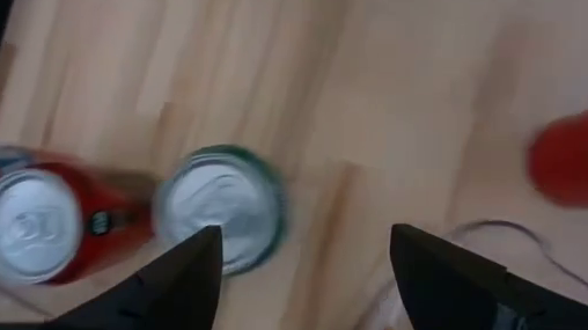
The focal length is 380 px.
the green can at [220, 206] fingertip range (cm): 7
